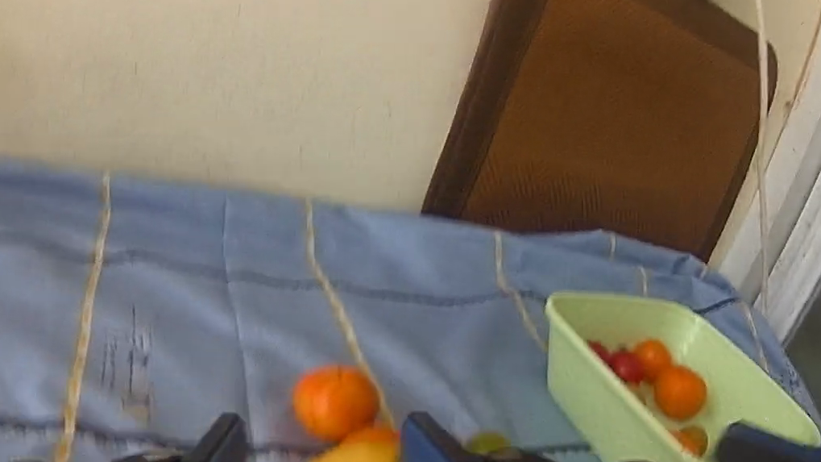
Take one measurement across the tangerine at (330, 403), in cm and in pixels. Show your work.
Physical size ~ 4.0 cm
Opposite edges: (296, 420), (373, 383)
Size in pixels = sqrt((373 - 296)**2 + (420 - 383)**2) = 85 px
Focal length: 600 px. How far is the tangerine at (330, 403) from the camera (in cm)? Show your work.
Distance from the camera = focal length * physical size / size in pixels = 600 * 4.0 / 85 = 28.2 cm
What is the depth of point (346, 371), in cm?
28.1
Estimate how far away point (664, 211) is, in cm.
55.9
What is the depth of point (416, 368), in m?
0.34
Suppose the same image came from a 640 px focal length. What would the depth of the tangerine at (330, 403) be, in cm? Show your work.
Distance from the camera = focal length * physical size / size in pixels = 640 * 4.0 / 85 = 30.1 cm
